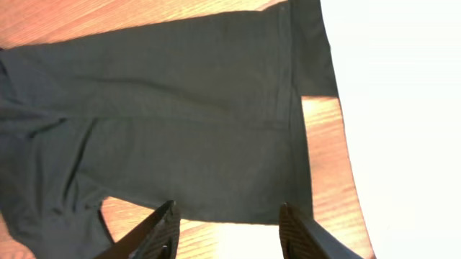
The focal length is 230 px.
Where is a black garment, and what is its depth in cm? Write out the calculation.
Position in the image: (151, 111)
Endpoints: (147, 25), (177, 202)
Apparent span = sqrt((177 - 147)**2 + (202 - 25)**2) = 180 px
Physical span ~ 29.0 cm
Depth = focal length * physical span / apparent span = 230 * 29.0 / 180 = 37.1 cm
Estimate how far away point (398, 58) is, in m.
0.290
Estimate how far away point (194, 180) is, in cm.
37.0
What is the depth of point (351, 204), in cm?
32.3
